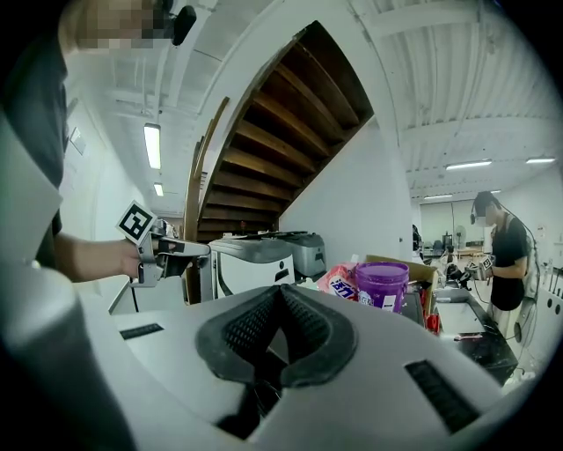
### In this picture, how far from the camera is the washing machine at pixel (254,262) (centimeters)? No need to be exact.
70 cm

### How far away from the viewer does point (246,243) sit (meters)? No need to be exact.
0.79 m

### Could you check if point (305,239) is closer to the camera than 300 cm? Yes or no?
Yes

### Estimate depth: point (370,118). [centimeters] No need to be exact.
118 cm

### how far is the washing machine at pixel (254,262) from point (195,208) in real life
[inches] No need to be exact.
50 in

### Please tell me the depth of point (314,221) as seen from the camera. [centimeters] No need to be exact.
175 cm

